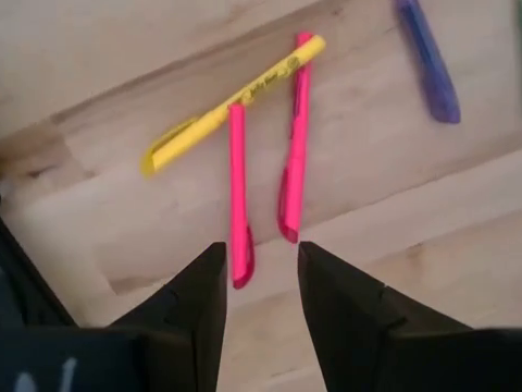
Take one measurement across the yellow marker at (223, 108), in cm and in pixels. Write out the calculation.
Physical size ≈ 13.3 cm
Endpoints: (142, 166), (322, 38)
Apparent size = √((322 - 142)² + (166 - 38)²) = 221 px
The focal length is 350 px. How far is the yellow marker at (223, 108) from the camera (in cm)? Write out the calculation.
Distance = focal length × physical size / apparent size = 350 × 13.3 / 221 = 21.1 cm
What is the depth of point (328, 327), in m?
0.086
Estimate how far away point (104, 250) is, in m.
0.261
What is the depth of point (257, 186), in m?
0.247
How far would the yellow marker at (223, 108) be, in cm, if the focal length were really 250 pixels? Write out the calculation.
Distance = focal length × physical size / apparent size = 250 × 13.3 / 221 = 15.0 cm
